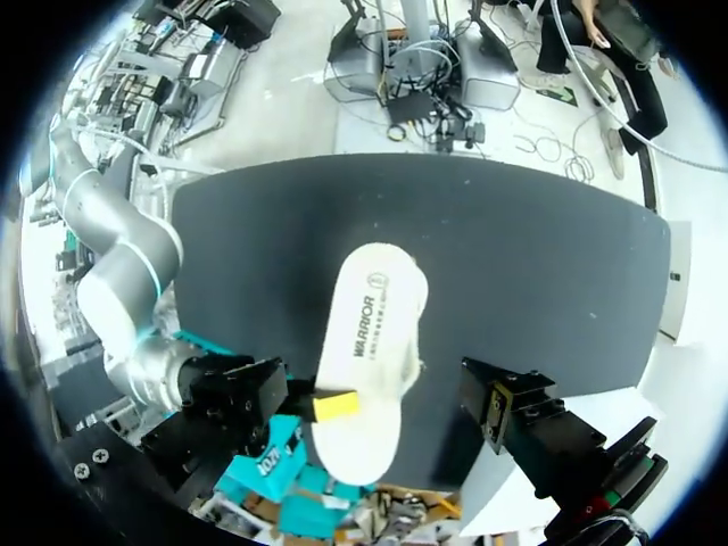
Relative to the camera, pixel (454, 345) sits at a depth of 0.336 m.
Pixel (387, 200) is at a depth of 0.326 m.
Measured from the camera, pixel (527, 205) is 0.277 m away.
Of pixel (247, 106) and pixel (518, 265), the one nearer the lens is pixel (518, 265).
Pixel (398, 389) sits 0.187 m from the camera.
